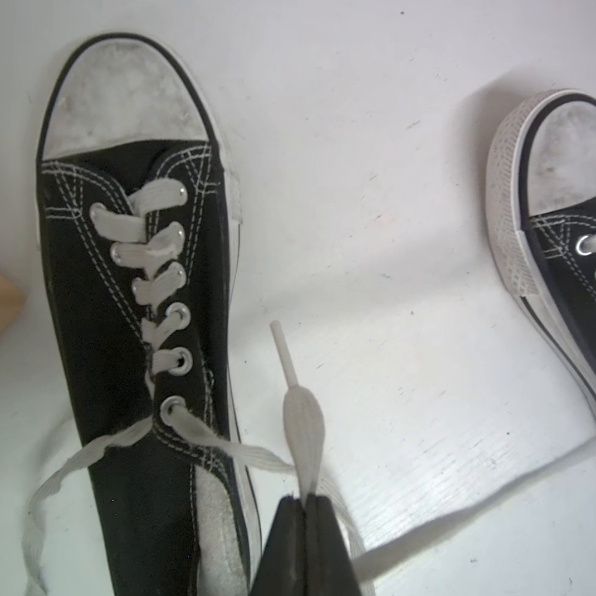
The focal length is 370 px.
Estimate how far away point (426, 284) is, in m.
0.20
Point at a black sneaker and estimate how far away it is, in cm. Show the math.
Position in the image: (136, 193)
Opposite edges: (58, 343), (226, 331)
Size in the image = sqrt((226 - 58)^2 + (343 - 331)^2) = 168 px
Physical size ≈ 7.1 cm
Depth = focal length * physical size / size in the image = 370 * 7.1 / 168 = 15.6 cm
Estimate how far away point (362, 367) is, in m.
0.20
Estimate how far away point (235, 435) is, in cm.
17.7
